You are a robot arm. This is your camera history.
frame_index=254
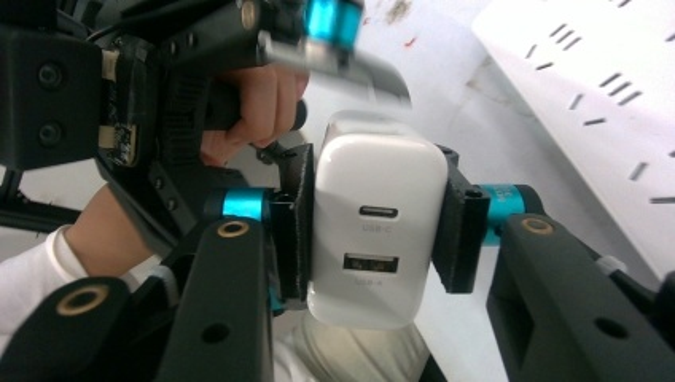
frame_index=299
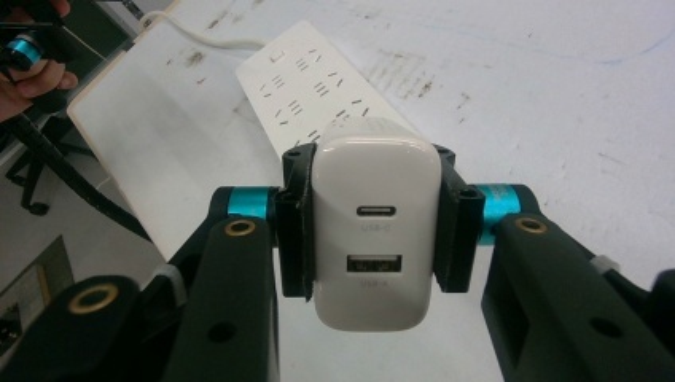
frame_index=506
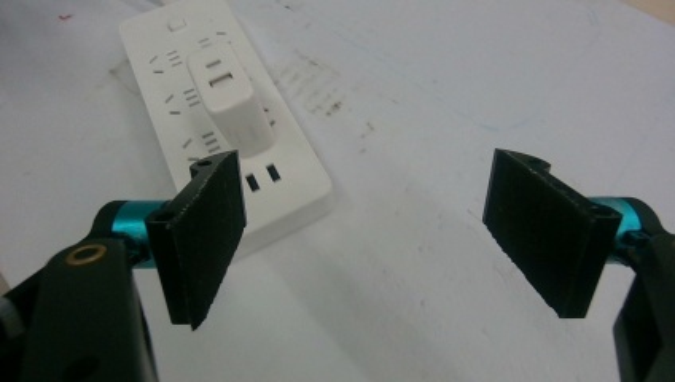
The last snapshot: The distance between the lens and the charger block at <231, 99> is 18 cm.
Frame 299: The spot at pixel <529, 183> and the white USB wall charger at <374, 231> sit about 16 cm from each other.
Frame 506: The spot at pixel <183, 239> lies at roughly 7 cm from the camera.
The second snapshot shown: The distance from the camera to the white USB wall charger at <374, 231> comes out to 9 cm.
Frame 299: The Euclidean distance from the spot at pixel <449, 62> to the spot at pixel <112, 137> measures 40 cm.
